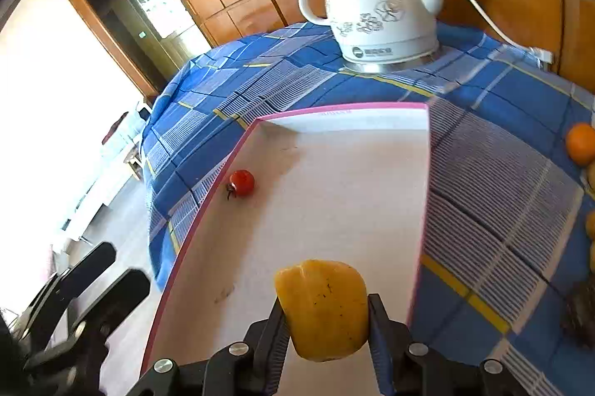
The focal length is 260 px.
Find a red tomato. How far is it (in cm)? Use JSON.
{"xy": [241, 181], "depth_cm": 22.8}
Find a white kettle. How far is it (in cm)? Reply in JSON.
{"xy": [375, 34], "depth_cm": 24.2}
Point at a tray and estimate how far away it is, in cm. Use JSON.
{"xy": [341, 175], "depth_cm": 21.6}
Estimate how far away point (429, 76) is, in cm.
25.6
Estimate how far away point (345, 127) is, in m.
0.241
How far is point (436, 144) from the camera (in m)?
0.202
